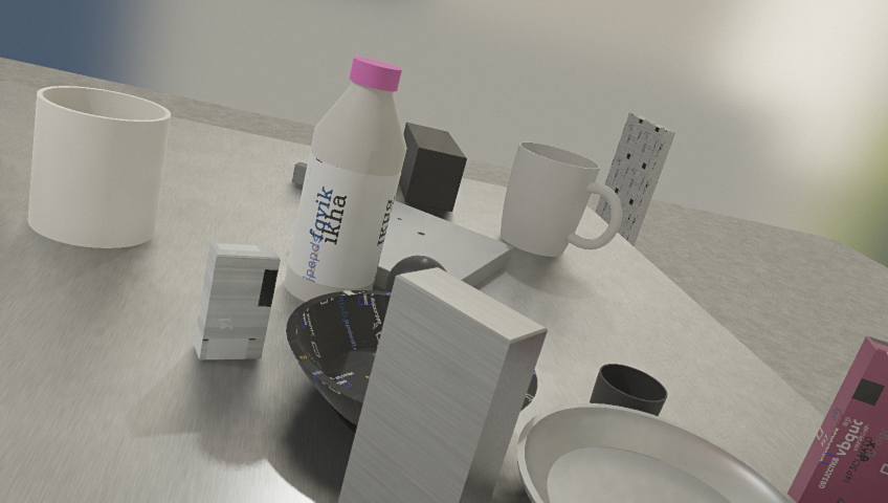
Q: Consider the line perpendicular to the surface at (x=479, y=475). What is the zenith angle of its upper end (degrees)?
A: 90
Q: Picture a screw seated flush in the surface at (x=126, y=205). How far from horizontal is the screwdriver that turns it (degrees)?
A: 0
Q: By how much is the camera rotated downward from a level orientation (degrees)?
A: 19
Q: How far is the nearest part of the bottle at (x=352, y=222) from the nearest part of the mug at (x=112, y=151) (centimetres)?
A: 9.5
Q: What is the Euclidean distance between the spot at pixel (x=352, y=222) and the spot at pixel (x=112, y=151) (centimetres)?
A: 15.0
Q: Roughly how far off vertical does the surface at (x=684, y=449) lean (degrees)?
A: 49
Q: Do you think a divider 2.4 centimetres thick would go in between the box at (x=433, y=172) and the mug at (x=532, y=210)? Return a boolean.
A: true
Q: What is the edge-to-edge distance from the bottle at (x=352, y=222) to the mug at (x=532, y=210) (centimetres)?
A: 20.9
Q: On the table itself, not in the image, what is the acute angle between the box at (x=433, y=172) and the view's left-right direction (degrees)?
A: 81
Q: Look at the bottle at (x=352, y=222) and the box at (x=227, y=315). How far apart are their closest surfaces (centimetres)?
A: 6.9
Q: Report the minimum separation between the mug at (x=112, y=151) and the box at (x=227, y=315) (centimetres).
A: 12.6
